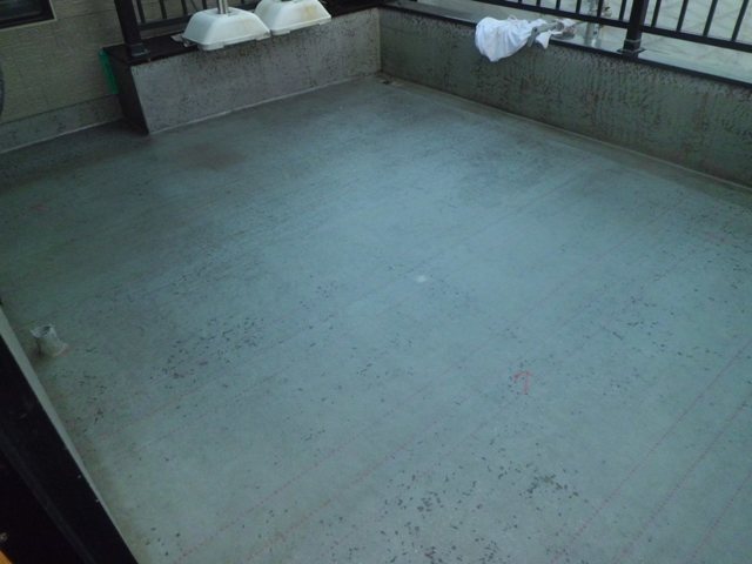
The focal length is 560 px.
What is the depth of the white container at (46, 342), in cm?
201.0
